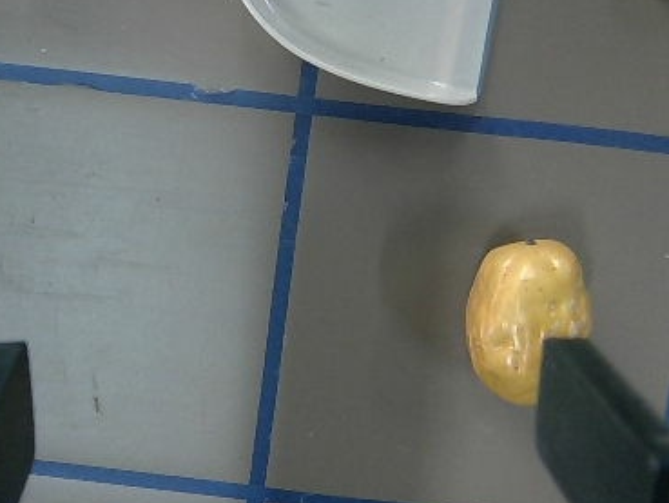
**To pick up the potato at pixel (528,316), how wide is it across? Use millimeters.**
Maybe 63 mm.

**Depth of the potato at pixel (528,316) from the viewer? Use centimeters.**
The depth is 43.9 cm.

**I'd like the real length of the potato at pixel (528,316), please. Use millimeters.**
Looks like 89 mm.

